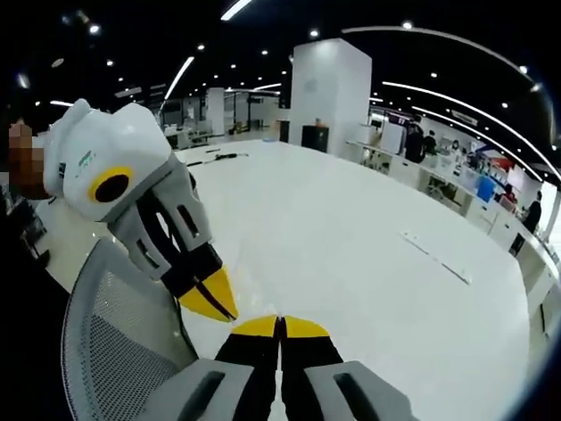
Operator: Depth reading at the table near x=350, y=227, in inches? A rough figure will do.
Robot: 20 in
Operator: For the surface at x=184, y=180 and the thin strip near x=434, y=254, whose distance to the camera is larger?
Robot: the thin strip near x=434, y=254
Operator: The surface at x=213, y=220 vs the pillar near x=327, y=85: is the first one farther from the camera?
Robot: no
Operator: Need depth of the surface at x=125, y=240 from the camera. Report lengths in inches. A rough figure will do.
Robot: 4 in
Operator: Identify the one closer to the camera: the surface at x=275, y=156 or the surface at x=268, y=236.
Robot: the surface at x=268, y=236
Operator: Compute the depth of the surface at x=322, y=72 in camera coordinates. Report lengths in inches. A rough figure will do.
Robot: 85 in
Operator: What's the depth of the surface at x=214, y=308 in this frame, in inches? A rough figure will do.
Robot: 5 in
